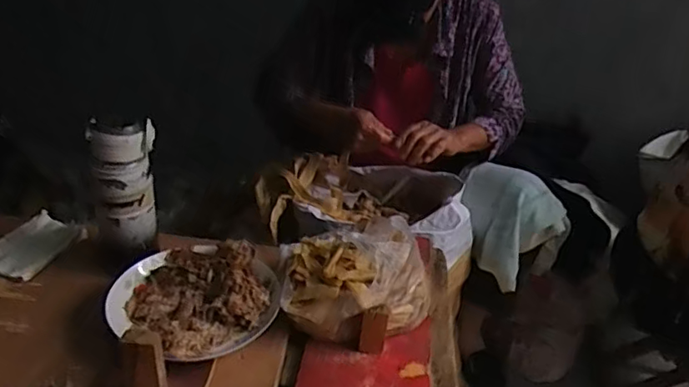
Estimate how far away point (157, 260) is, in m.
0.730
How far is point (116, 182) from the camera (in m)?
0.741
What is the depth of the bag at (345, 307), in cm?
79.3
